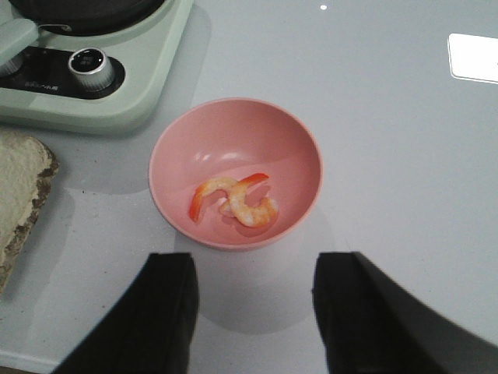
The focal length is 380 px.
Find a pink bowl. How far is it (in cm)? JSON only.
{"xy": [236, 138], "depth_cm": 34.2}
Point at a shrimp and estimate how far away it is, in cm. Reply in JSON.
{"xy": [223, 183], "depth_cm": 33.7}
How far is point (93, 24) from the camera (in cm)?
35.5
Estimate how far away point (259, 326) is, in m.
0.29
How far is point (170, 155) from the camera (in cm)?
31.5
